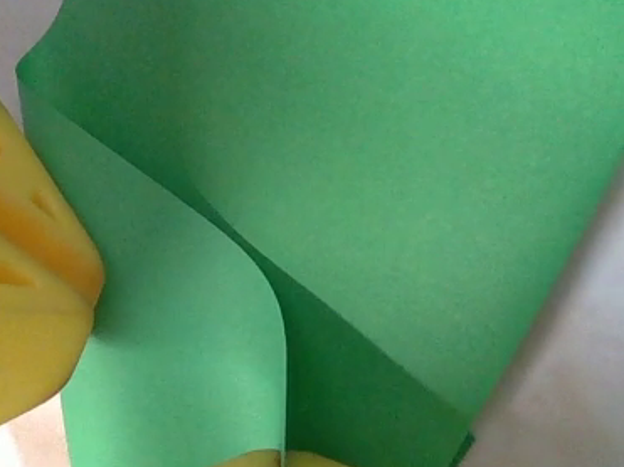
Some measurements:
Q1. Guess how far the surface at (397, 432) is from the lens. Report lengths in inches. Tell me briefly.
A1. About 3.4 in.

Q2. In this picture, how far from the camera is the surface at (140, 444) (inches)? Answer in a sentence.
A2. It's 4.1 in away.

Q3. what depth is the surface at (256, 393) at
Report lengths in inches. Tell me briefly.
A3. Somewhere near 3.7 in.

